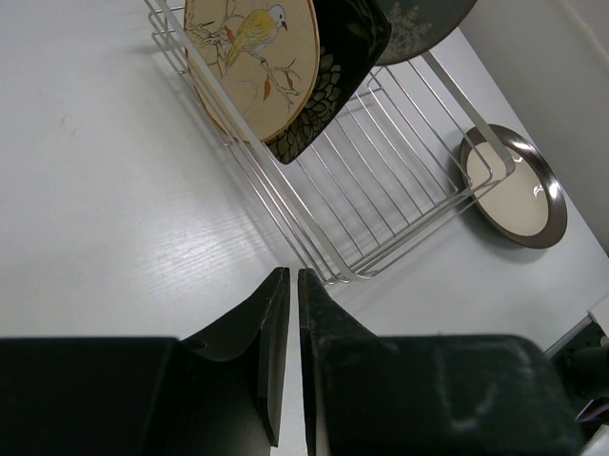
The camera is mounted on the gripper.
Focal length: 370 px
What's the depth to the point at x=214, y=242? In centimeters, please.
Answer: 39.7
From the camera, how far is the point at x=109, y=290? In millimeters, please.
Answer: 342
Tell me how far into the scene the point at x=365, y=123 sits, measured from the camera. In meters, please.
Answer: 0.554
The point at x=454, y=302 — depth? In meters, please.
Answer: 0.496
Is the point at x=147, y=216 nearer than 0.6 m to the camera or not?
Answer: Yes
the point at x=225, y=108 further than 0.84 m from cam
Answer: No
